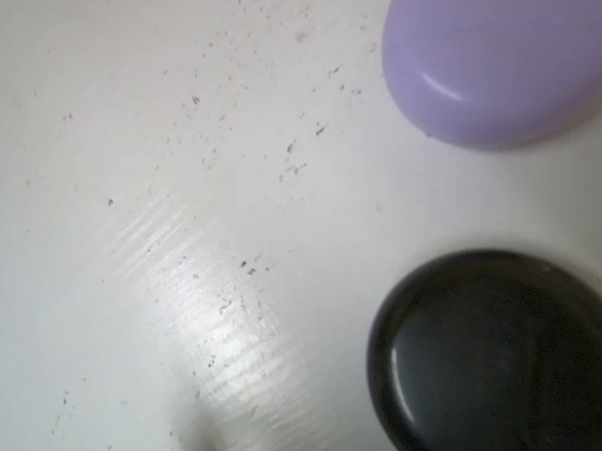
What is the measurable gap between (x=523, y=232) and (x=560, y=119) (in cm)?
2.4

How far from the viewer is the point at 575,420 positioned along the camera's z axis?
79 mm

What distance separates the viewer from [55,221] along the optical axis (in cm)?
13.6

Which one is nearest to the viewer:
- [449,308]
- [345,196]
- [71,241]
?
[449,308]

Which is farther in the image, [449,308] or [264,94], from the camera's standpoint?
[264,94]

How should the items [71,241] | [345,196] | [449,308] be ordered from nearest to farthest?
1. [449,308]
2. [345,196]
3. [71,241]

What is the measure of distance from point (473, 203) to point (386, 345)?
39 millimetres

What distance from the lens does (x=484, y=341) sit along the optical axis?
0.282 ft

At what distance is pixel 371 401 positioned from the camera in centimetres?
9.7

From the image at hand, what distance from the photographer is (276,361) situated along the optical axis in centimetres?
10.8

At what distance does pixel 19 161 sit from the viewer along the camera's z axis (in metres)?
0.15

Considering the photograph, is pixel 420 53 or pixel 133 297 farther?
pixel 133 297

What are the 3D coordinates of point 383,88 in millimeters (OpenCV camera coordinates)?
(21, -34, 114)

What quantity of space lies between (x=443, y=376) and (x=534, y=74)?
6.0cm

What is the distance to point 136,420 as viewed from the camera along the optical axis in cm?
11.5

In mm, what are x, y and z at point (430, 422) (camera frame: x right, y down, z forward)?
(27, 40, 86)

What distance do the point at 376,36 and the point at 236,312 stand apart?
0.08m

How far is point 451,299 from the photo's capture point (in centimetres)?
9.1

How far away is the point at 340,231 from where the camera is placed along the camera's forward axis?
0.360 ft

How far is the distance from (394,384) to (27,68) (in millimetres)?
173

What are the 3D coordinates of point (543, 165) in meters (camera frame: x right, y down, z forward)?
(0.055, -0.013, 0.102)

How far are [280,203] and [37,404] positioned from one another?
11.0cm

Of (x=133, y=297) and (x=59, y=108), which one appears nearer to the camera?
(x=133, y=297)
